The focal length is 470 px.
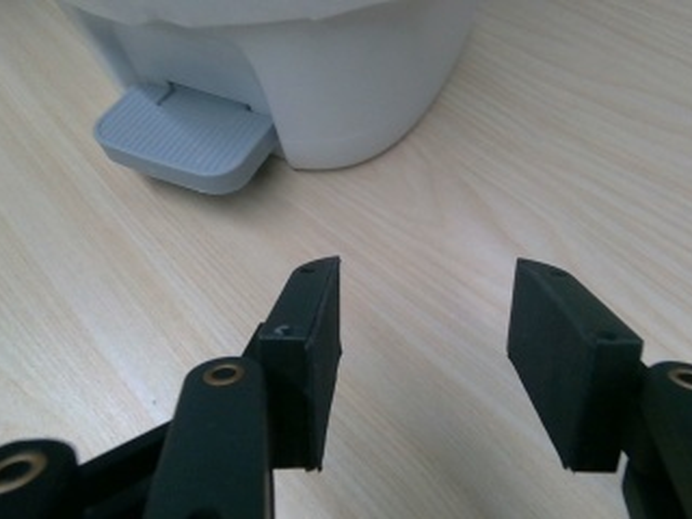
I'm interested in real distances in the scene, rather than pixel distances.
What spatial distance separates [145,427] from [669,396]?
154 millimetres

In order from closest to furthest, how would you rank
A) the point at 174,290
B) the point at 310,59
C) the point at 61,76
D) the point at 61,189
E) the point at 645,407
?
the point at 645,407 → the point at 310,59 → the point at 174,290 → the point at 61,189 → the point at 61,76

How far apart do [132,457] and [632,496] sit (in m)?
0.07

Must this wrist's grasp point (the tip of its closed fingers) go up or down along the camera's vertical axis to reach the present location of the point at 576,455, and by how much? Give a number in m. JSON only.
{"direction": "down", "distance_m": 0.025}

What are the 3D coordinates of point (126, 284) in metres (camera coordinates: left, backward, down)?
(0.086, -0.191, 0.010)

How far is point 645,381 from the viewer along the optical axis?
65mm

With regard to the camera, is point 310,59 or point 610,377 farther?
point 310,59

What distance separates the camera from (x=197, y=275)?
0.19 metres

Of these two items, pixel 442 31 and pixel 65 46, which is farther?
pixel 65 46

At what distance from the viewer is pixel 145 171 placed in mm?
191

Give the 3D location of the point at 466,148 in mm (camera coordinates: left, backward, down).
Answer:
(-56, -215, -52)

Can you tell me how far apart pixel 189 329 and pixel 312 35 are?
0.11 meters

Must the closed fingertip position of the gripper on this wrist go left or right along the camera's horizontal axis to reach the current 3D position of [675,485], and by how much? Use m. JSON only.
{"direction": "right", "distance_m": 0.022}

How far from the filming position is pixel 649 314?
0.17 m

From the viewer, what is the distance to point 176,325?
7.08 inches

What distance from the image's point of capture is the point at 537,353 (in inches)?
3.42

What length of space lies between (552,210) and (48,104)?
0.824ft

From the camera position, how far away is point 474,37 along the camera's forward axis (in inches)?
10.05

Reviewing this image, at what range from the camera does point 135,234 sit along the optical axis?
0.665 feet

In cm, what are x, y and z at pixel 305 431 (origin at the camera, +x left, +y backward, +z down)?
(0.6, -7.5, 2.7)

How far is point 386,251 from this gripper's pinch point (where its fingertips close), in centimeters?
7.9

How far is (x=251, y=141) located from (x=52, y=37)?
0.18 meters

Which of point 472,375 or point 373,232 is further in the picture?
point 373,232

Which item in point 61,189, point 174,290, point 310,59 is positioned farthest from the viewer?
point 61,189

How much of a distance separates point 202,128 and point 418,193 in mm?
92

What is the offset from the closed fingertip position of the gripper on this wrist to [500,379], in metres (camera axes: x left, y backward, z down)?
(-0.037, -0.048, 0.035)

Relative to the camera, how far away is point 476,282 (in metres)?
0.18
